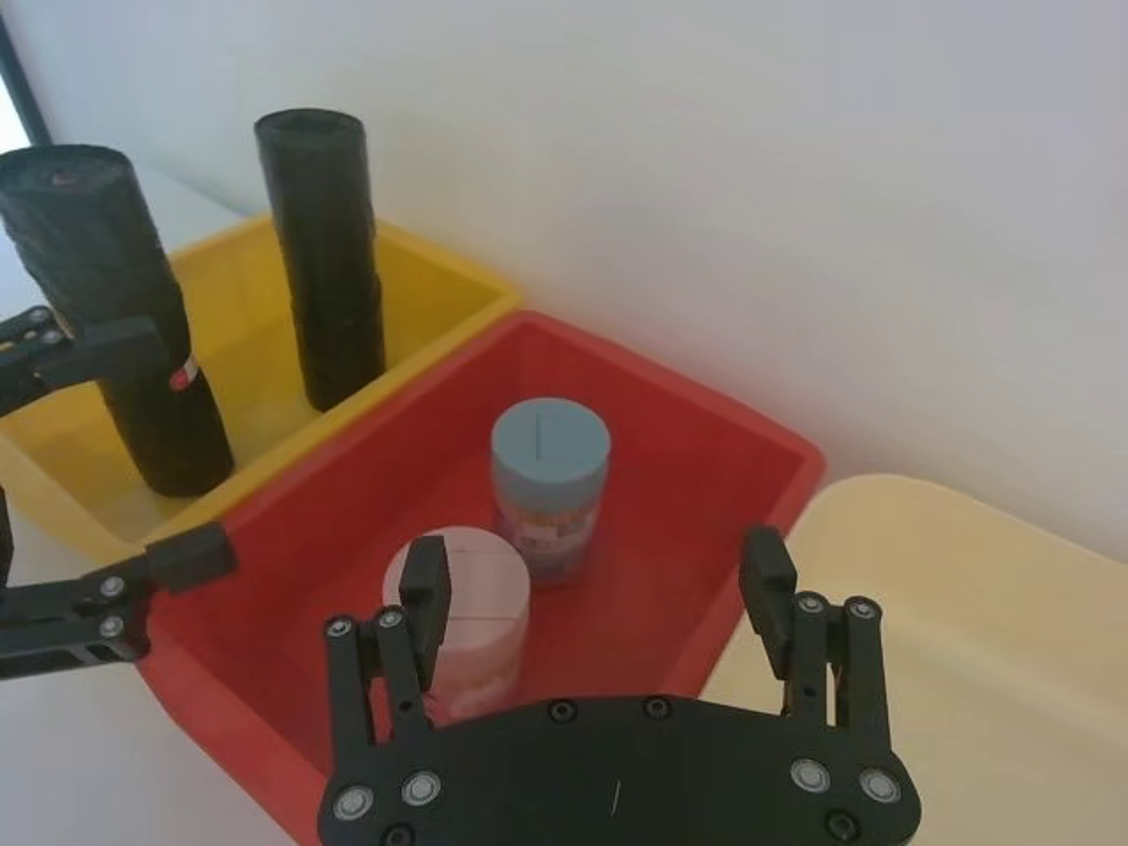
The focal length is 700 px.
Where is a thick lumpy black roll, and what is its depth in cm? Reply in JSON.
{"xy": [311, 148], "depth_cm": 28.9}
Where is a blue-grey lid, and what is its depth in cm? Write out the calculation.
Position in the image: (550, 441)
Edges: (494, 454), (608, 454)
Size in pixels = 608 - 494 = 114 px
Physical size ≈ 4.6 cm
Depth = focal length × physical size / size in pixels = 700 × 4.6 / 114 = 28.2 cm
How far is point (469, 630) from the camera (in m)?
0.223
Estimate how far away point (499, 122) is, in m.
0.376
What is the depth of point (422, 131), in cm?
41.2
